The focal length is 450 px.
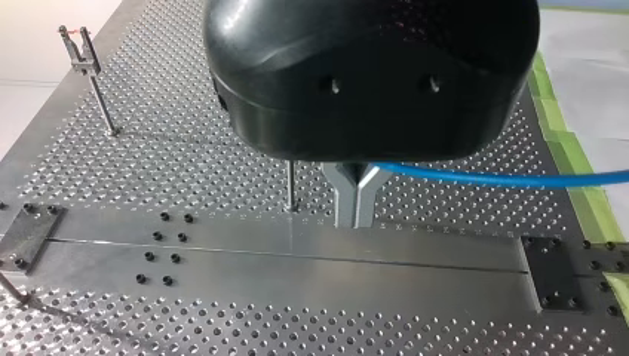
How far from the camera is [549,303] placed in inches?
19.81

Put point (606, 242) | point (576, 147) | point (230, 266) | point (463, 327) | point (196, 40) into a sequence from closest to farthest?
point (463, 327) → point (230, 266) → point (606, 242) → point (576, 147) → point (196, 40)

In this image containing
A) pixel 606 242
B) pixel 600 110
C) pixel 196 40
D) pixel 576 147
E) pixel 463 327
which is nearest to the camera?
pixel 463 327

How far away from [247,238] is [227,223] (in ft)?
0.12

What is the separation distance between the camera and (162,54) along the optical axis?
0.83m

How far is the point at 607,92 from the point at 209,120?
68.4 centimetres

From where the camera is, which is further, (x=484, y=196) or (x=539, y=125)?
(x=539, y=125)

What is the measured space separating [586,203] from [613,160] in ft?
0.37

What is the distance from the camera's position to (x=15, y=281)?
0.51 metres

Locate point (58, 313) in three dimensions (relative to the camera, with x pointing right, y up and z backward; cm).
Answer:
(-27.7, -13.4, -48.3)

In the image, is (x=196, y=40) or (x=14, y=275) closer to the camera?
(x=14, y=275)

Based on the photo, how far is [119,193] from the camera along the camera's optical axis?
0.60 metres

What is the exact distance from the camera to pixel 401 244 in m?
0.56

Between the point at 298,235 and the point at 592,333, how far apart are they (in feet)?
1.12

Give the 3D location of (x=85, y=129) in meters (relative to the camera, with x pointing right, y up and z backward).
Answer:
(-0.351, 0.088, -0.684)

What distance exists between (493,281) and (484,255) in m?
0.04

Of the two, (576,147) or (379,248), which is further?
(576,147)

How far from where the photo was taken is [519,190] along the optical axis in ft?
2.04

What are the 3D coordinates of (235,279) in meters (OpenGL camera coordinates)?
(-0.095, -0.105, -0.517)

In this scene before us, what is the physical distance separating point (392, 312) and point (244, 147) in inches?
12.74

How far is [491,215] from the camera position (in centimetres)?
59.1

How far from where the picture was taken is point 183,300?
49.8 cm

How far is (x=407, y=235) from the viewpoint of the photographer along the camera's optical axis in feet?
1.86
